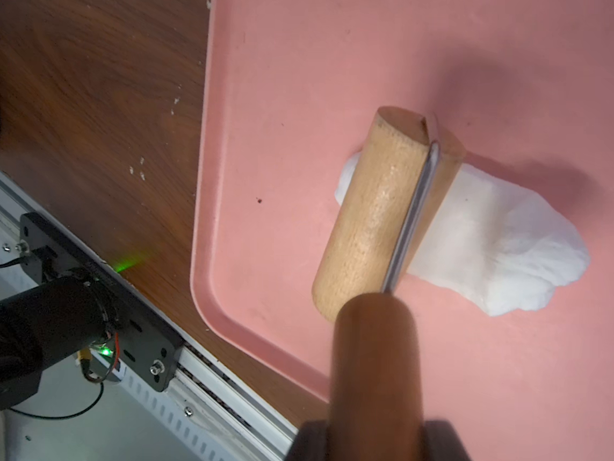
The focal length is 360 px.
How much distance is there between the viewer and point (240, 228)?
258 mm

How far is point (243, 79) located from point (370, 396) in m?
0.192

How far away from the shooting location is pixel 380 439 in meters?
0.072

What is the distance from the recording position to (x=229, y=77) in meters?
0.226

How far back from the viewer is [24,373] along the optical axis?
31.4 centimetres

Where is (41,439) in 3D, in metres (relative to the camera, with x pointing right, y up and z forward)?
(-0.361, -0.269, 0.546)

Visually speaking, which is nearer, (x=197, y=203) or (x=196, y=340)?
(x=197, y=203)

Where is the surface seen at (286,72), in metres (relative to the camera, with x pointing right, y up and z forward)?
(-0.010, 0.083, 0.207)

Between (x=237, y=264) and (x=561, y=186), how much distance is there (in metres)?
0.206

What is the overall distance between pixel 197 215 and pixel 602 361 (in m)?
0.252

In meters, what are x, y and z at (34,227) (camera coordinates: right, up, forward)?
(-0.253, 0.002, 0.378)

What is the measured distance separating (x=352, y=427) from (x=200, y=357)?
284 mm

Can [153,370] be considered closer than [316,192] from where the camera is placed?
No

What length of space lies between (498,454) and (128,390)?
1.177ft

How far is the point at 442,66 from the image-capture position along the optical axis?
16.6 centimetres

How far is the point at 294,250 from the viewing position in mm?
239

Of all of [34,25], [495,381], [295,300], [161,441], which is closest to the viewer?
[495,381]

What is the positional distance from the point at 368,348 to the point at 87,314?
33.9 cm

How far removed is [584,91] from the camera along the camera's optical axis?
14.1cm

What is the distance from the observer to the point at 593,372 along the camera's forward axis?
0.168 meters

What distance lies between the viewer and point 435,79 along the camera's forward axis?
16.9 cm

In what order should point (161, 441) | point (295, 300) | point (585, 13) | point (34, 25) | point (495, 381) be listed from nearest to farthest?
1. point (585, 13)
2. point (495, 381)
3. point (295, 300)
4. point (34, 25)
5. point (161, 441)

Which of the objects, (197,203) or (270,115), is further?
(197,203)
